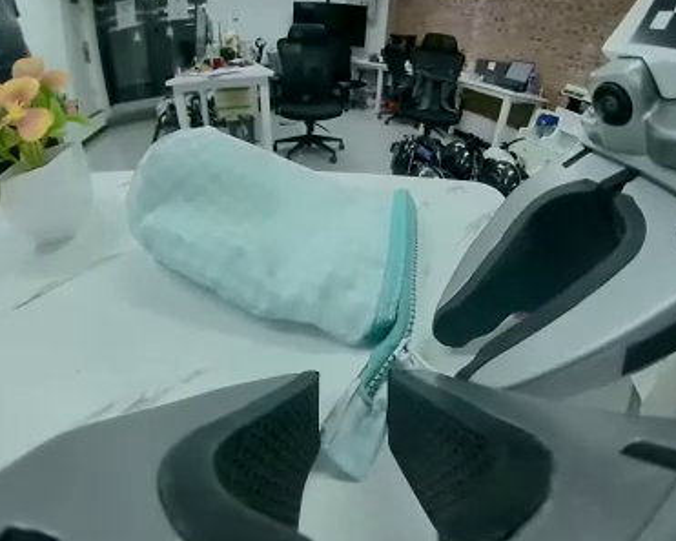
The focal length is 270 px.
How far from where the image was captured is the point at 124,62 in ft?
9.596

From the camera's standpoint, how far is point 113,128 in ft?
10.104

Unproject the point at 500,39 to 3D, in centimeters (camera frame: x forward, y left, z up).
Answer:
(191.3, -162.1, 228.3)

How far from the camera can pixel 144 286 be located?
0.155 meters

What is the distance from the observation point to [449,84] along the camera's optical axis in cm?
199.6

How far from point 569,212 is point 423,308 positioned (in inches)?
3.47

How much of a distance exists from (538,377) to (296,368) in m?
0.096

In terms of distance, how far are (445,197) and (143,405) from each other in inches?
10.61

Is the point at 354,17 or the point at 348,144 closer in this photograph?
the point at 348,144

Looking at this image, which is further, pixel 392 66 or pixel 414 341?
pixel 392 66

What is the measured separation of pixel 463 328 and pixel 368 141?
2991 millimetres

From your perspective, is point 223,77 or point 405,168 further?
point 405,168

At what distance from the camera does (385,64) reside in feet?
9.834

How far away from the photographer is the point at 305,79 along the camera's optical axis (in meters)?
1.943

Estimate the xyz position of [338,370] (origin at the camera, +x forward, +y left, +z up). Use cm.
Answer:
(12.3, 0.0, -4.6)

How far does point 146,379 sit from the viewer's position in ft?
0.375

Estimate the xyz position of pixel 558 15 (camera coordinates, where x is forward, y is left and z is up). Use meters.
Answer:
(1.317, -1.865, 2.107)

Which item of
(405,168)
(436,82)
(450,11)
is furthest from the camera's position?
(450,11)

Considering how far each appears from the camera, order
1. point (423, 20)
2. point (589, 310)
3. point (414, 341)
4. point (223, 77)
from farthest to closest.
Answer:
point (423, 20)
point (223, 77)
point (414, 341)
point (589, 310)

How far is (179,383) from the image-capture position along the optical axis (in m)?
0.115

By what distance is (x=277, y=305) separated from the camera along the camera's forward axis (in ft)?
0.421

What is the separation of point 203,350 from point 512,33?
331.0 cm

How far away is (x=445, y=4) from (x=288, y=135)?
8.792 ft
